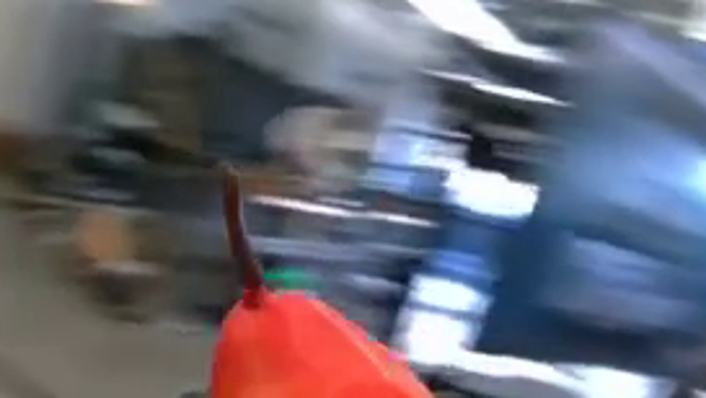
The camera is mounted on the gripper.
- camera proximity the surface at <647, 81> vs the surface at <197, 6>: surface at <647, 81>
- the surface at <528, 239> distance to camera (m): 0.99
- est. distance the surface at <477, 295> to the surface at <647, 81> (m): 0.32
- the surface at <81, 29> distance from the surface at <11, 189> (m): 1.05
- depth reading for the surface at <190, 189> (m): 4.53
